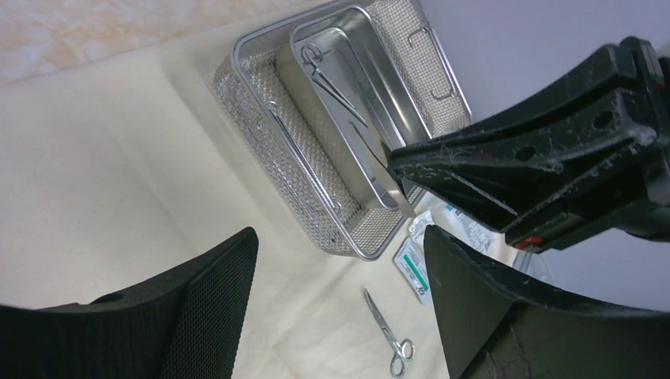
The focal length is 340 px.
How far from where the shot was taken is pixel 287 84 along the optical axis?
0.38 meters

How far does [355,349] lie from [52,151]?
0.35 meters

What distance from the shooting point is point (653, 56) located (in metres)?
0.15

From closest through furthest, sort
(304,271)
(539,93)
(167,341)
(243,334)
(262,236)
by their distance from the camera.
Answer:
(167,341) < (539,93) < (243,334) < (262,236) < (304,271)

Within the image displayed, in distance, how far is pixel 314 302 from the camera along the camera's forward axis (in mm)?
378

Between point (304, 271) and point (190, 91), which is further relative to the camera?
point (304, 271)

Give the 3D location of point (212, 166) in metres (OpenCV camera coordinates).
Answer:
(-0.123, -0.022, 0.326)

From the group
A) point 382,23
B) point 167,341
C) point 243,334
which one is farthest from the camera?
point 382,23

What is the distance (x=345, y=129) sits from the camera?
0.45 metres

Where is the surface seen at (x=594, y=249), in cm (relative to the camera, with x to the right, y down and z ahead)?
(56.2, 13.2, 74.7)

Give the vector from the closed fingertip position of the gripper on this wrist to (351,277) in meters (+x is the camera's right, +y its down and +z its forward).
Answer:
(0.013, 0.088, 0.268)

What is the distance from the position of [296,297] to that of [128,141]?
21.8cm

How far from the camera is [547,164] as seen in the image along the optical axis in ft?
0.51

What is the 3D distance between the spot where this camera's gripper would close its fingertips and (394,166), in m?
0.07

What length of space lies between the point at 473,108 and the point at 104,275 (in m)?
0.69

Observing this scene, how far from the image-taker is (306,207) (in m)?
0.35

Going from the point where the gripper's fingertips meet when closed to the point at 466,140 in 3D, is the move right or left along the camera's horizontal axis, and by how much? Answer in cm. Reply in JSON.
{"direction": "right", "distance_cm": 6.9}

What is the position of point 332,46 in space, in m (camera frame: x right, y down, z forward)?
(-0.011, -0.191, 0.453)

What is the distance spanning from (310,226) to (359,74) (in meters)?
0.24

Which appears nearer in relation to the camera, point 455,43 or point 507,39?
point 507,39

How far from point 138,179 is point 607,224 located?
0.32 meters

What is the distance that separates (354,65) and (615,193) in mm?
381

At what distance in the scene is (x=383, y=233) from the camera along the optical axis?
0.39 meters

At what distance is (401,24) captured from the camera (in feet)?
1.75

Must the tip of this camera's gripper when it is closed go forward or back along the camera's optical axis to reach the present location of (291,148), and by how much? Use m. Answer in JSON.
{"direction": "forward", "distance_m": 0.159}

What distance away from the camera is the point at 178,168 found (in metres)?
0.30

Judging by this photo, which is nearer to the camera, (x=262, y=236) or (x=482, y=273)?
(x=482, y=273)
